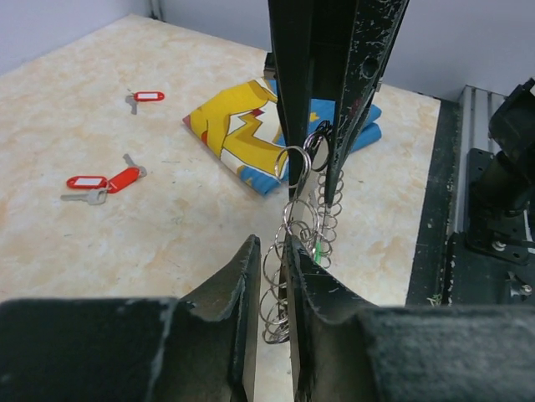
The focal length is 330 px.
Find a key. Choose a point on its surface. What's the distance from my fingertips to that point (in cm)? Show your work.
Where the fingertips would meet: pixel (273, 243), depth ~ 14.9 cm
Key: pixel (95, 197), depth ~ 39.0 cm
Forward = object depth - fingertip depth = 39.0 - 14.9 = 24.1 cm
Right of the fingertips ~ -21.3 cm
Down from the fingertips ~ -2.4 cm
Straight-line distance = sqrt(forward**2 + right**2 + down**2) = sqrt(24.1**2 + (-21.3)**2 + (-2.4)**2) = 32.3 cm
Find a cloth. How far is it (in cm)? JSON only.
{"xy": [236, 123], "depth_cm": 46.7}
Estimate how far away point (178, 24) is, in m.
0.80
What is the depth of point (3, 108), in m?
0.49
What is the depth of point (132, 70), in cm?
58.8
